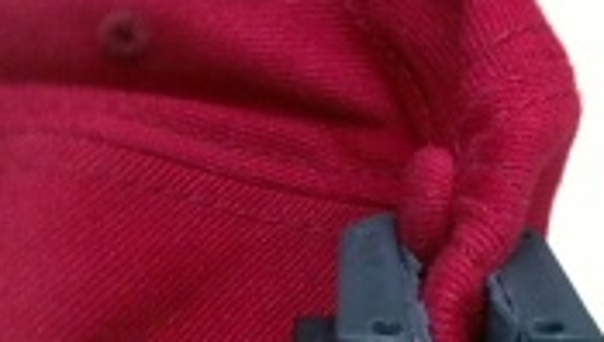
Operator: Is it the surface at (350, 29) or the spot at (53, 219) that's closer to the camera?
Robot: spot at (53, 219)
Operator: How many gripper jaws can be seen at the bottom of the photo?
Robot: Two jaws.
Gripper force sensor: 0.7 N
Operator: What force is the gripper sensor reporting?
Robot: The gripper force sensor reads 0.7 N.
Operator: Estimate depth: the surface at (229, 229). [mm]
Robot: 137
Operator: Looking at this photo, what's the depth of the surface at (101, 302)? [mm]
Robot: 120
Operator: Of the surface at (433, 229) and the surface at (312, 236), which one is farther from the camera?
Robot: surface at (312, 236)
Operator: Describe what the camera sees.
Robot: Red stitched fabric fills most of the view, with a folded part of it between two dark blue-grey gripper jaws at the lower right. A plain white background shows at the right side.
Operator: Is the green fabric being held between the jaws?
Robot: The fabric between the jaws is red, not green.
